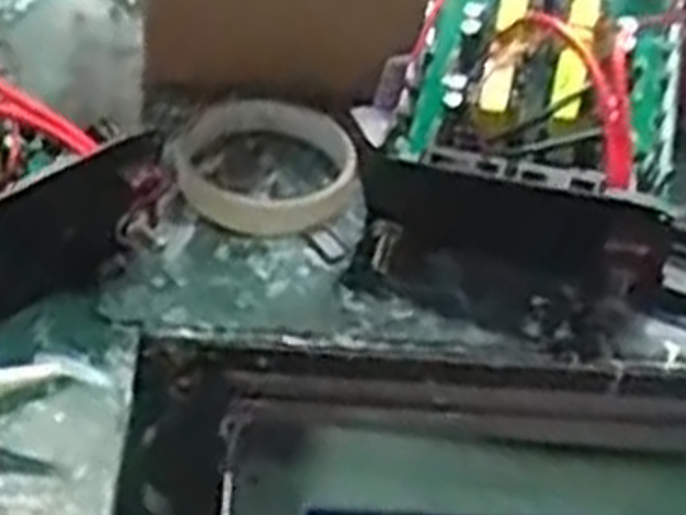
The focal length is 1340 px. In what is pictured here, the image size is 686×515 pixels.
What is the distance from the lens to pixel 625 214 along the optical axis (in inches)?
21.78

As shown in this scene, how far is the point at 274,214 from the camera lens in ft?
2.038

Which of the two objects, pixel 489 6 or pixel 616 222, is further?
pixel 489 6

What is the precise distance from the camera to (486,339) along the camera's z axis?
58.3 cm

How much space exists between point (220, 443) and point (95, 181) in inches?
5.39

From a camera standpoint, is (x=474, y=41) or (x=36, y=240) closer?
(x=36, y=240)

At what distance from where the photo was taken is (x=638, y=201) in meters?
0.552

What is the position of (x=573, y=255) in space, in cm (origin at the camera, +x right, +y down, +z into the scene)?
(9.9, -0.1, 58.5)

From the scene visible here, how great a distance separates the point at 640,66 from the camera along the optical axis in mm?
647

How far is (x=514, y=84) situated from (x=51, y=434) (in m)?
0.259

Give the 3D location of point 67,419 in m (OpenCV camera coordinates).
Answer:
(-0.109, 0.064, 0.530)

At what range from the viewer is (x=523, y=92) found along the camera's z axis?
2.017 feet

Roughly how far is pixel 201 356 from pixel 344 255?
80 millimetres

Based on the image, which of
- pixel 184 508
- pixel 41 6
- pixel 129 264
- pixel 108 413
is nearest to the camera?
pixel 108 413

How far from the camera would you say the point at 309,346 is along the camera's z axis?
1.892ft

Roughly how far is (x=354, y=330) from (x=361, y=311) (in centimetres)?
1.1

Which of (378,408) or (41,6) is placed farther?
(41,6)

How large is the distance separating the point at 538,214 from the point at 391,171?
6.4 cm

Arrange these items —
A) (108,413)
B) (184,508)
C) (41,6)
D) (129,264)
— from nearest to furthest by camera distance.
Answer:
1. (108,413)
2. (129,264)
3. (184,508)
4. (41,6)

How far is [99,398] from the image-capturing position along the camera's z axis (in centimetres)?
54.1

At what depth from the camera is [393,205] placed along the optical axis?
1.952ft

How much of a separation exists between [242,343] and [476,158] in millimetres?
128

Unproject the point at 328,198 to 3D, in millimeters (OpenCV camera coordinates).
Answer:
(-7, -28, 626)
